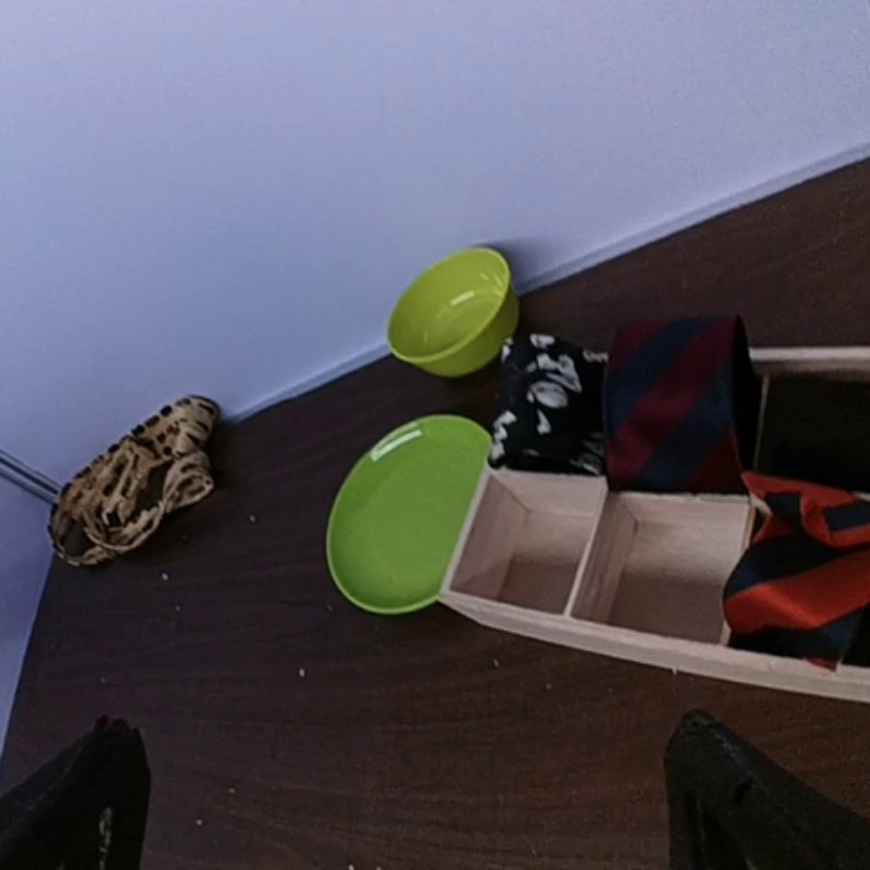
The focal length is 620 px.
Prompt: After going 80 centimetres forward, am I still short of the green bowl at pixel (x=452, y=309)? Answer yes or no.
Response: no

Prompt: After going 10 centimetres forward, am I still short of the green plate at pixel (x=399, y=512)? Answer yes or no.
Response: yes

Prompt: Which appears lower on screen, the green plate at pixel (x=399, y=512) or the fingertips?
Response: the fingertips

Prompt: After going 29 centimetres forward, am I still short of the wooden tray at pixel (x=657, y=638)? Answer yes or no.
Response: no

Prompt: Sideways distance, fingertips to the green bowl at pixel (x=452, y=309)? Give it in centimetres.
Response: right by 4.6 centimetres

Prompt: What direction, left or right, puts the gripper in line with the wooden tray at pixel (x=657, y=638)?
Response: right

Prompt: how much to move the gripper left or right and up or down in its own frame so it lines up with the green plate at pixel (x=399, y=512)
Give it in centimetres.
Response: right by 0.2 centimetres and down by 14.5 centimetres

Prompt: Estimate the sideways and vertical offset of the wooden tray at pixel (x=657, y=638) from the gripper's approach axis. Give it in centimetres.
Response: right by 11.3 centimetres and down by 9.3 centimetres

